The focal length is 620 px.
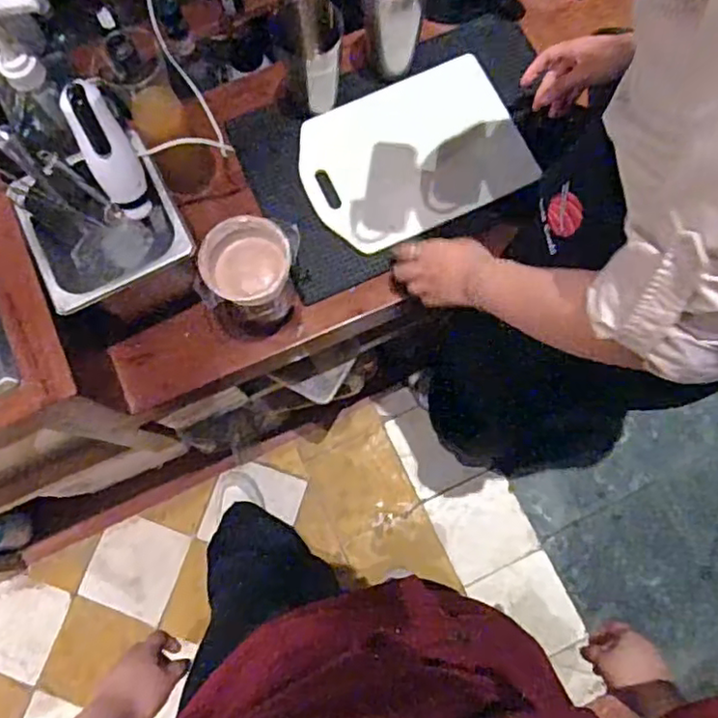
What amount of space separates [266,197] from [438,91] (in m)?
0.28

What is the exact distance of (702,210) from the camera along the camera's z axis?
12.72 inches

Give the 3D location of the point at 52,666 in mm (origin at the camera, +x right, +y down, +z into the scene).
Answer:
(-676, 678, 1378)

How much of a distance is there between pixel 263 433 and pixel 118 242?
75.8 centimetres

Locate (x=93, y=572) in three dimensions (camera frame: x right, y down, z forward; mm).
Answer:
(-602, 484, 1414)

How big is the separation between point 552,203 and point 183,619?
1.22 meters

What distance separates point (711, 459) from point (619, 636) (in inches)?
37.13

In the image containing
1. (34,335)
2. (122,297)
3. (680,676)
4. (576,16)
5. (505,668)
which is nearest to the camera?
(505,668)

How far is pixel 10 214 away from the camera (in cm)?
67.9

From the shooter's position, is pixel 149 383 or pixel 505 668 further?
pixel 149 383

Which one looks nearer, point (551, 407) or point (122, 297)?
point (122, 297)

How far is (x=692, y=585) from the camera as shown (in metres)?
1.38

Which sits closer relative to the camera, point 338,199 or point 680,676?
point 338,199

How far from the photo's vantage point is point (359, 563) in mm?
1420

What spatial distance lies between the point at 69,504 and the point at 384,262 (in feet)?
3.35

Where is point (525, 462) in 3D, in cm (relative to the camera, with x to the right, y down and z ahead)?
(38.6, 24.0, 144.8)

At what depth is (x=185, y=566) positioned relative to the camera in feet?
4.62

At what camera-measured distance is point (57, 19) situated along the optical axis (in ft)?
2.93

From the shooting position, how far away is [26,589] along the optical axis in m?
1.39

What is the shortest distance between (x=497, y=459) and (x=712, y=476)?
49.8 cm

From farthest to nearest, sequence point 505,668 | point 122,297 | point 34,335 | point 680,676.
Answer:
point 680,676 > point 122,297 > point 34,335 > point 505,668

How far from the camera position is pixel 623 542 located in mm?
1404

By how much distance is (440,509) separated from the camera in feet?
4.73
